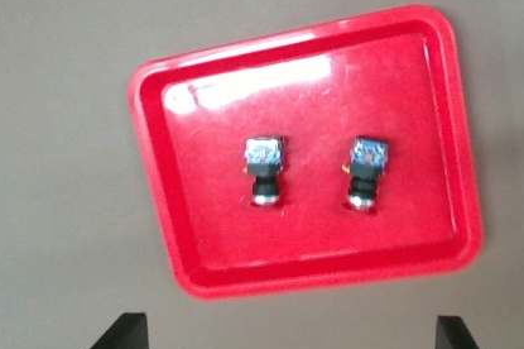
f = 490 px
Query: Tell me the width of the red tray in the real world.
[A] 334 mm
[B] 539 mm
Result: [A]
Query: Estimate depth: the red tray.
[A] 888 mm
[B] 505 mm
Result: [B]
